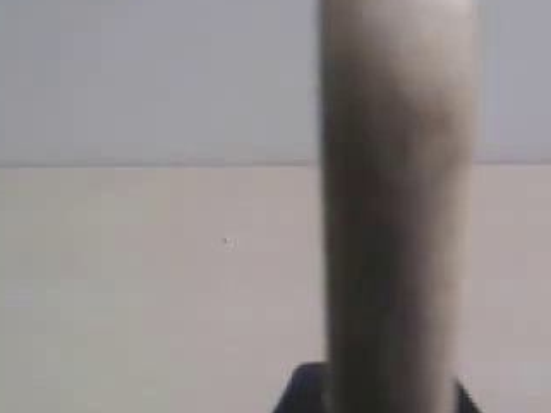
the paint brush at [395, 156] distance from lens	6.1 cm
sensor-to-point [232, 144] distance	46.8 cm
farther of point [78, 36] and point [88, 290]	Point [78, 36]
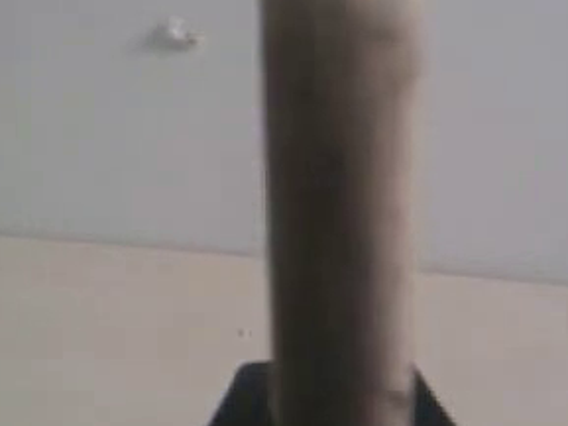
the paint brush at [342, 124] distance from lens	6.4 cm
sensor-to-point [10, 358] distance	45.5 cm
